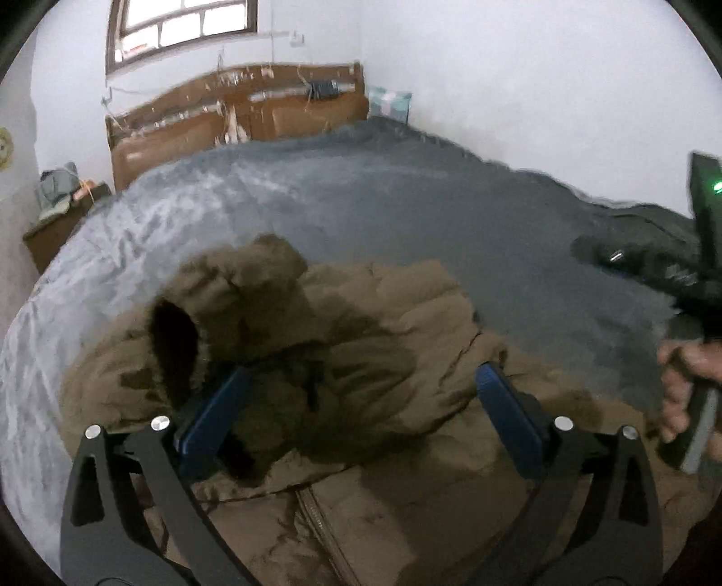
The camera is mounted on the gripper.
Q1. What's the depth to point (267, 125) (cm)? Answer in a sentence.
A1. Measured from the camera, point (267, 125) is 142.5 centimetres away.

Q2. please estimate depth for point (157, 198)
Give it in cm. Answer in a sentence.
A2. The distance between the lens and point (157, 198) is 81.6 centimetres.

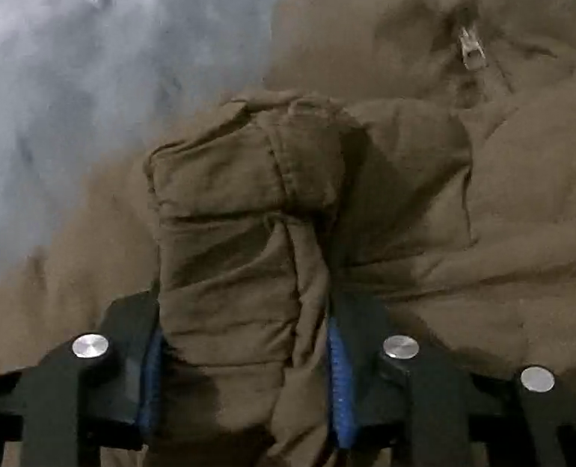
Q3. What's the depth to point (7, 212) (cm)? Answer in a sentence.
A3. Measured from the camera, point (7, 212) is 27.6 centimetres away.

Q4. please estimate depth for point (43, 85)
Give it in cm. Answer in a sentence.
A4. The distance between the lens and point (43, 85) is 36.6 centimetres.

